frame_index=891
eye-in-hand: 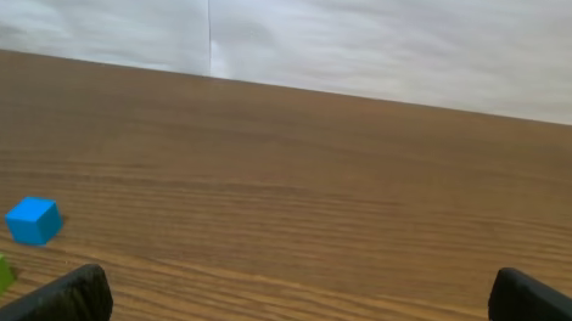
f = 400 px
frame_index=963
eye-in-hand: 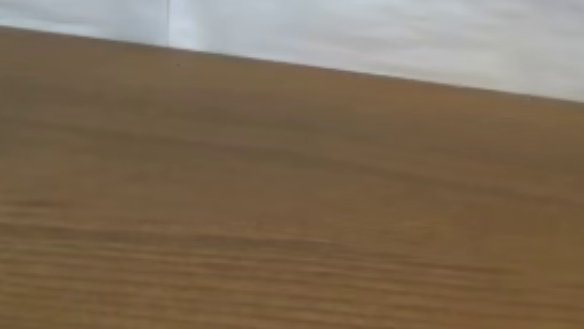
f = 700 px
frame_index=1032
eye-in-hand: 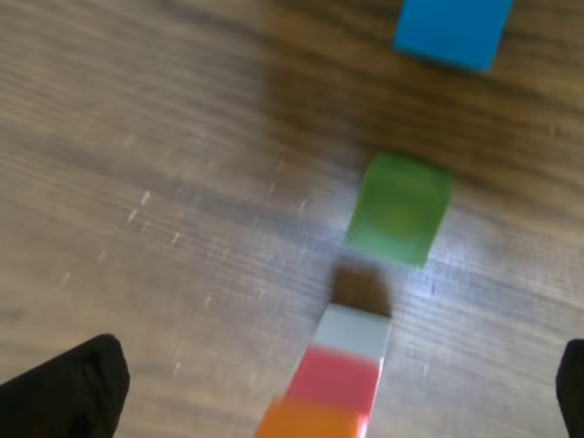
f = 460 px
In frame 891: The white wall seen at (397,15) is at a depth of 55.2 cm.
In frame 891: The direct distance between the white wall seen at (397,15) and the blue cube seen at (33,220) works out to 49.3 cm.
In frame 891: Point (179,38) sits 62.9 cm from the camera.
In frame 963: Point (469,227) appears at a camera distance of 43.6 cm.
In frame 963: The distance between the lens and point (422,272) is 39.5 cm.
